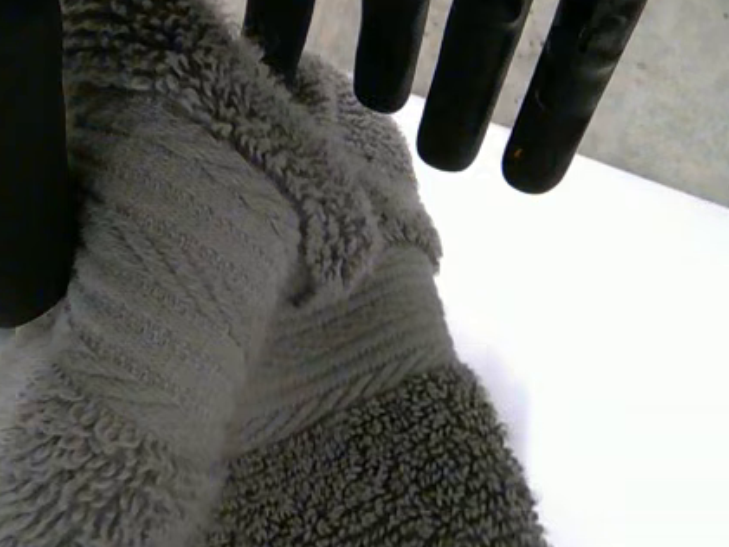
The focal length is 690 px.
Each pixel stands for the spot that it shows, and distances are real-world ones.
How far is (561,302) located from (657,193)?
0.734 feet

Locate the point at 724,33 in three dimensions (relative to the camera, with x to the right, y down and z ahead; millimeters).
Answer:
(284, -191, 567)

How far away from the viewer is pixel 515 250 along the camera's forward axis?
1.561 feet

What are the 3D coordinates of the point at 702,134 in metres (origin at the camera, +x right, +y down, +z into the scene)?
(0.280, -0.117, 0.598)

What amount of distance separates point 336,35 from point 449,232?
0.948 feet

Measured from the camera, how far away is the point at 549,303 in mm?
433

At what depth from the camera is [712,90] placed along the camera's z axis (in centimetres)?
58.4

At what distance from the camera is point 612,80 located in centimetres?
60.4

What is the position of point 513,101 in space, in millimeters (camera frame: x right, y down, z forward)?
(134, -157, 634)

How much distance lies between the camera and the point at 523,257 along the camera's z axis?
1.547 feet

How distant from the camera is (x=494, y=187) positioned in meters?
0.541

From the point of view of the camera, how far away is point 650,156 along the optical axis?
0.616 m

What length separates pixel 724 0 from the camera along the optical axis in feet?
1.834

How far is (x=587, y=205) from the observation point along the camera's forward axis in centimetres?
55.3
